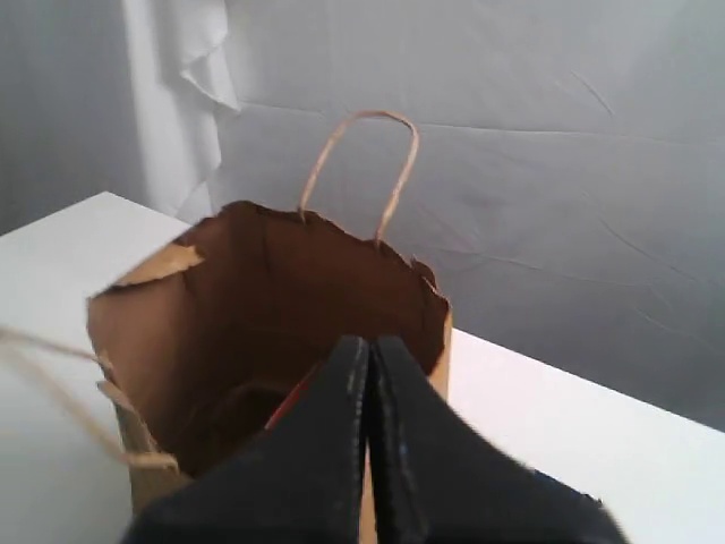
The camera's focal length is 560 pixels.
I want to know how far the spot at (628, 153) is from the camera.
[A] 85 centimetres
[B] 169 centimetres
[A] 85 centimetres
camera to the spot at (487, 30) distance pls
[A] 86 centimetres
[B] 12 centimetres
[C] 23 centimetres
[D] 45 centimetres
[A] 86 centimetres
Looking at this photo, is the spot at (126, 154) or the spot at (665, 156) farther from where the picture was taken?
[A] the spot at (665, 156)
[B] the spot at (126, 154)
[B] the spot at (126, 154)
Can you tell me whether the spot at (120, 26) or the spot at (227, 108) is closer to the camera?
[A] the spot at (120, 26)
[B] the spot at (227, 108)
[A] the spot at (120, 26)
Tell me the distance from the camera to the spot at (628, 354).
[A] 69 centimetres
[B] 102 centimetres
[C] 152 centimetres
[B] 102 centimetres
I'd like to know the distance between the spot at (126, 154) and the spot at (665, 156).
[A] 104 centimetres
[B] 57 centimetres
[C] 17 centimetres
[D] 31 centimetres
[A] 104 centimetres
